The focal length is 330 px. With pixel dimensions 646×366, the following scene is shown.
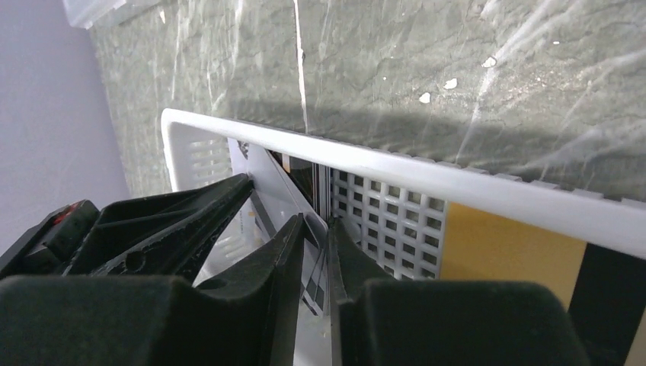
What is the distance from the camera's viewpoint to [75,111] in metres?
0.53

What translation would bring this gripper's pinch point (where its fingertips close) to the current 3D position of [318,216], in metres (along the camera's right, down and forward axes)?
(0.000, -0.002, 0.010)

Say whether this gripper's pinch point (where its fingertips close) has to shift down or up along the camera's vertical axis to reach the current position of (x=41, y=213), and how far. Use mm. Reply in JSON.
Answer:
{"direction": "down", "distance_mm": 32}

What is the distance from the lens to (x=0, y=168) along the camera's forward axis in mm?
481

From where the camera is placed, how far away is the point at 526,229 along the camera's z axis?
0.10 metres

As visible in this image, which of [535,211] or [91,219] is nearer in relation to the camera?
[535,211]

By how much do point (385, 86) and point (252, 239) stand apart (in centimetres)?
15.8

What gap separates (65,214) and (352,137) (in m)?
0.15

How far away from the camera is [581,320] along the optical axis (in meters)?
0.09

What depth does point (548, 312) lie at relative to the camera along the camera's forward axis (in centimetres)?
3.1

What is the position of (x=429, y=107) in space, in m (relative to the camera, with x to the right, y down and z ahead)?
(0.036, -0.026, 0.118)

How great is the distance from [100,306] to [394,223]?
0.12 meters

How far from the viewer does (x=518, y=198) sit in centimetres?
7.8

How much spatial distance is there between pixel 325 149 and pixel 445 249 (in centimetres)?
5.9

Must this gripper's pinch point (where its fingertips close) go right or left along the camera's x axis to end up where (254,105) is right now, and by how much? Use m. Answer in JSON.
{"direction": "left", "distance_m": 0.040}

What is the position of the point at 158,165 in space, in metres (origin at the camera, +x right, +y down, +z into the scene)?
(-0.204, -0.019, 0.392)

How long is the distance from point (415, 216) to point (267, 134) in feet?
0.23

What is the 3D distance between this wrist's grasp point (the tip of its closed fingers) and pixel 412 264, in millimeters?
45

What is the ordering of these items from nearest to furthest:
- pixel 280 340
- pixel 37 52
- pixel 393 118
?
1. pixel 280 340
2. pixel 393 118
3. pixel 37 52

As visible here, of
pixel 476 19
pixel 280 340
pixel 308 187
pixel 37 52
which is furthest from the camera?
pixel 37 52

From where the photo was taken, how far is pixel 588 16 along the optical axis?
8.1 cm

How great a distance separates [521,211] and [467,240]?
4.1 centimetres

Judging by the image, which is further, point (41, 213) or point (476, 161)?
point (41, 213)

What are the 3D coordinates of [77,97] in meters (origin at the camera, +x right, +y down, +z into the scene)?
(-0.405, -0.134, 0.526)

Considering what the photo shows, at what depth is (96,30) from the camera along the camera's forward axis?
46.5 cm

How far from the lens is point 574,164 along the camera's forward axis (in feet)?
0.30

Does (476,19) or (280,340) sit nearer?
(280,340)
